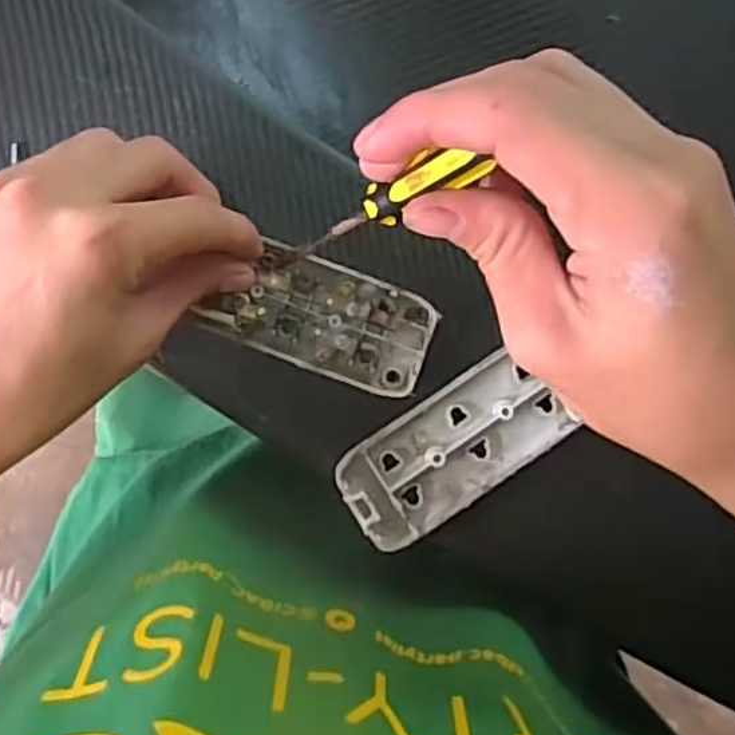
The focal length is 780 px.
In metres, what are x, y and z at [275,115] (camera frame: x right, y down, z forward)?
(-0.041, -0.112, 0.330)

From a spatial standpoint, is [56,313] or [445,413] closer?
[56,313]

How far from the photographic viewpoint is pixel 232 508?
378 mm

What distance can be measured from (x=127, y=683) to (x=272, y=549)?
0.099 m

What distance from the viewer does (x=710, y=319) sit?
19.9 centimetres

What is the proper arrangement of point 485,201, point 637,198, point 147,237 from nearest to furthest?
point 637,198 < point 485,201 < point 147,237

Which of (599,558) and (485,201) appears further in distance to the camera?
(599,558)

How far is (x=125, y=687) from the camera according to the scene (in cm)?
28.3

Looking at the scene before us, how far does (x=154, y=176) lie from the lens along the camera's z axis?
267mm

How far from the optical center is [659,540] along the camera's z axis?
363 millimetres

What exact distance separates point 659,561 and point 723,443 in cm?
16.1

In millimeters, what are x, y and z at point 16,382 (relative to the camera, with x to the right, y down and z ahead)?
(-107, 3, 240)

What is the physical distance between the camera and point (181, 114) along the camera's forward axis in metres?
0.324

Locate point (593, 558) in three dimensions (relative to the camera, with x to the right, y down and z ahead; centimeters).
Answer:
(9.9, 7.8, 37.5)

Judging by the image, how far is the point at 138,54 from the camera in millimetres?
320

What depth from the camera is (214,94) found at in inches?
12.83

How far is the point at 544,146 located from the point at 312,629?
21.7cm

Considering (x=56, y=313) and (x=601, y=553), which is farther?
(x=601, y=553)

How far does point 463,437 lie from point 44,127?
8.77 inches

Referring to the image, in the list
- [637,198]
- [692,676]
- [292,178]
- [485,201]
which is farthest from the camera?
[692,676]

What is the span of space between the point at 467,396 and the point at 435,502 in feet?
0.148

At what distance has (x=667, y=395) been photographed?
0.689 ft

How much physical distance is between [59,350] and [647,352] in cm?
17.0
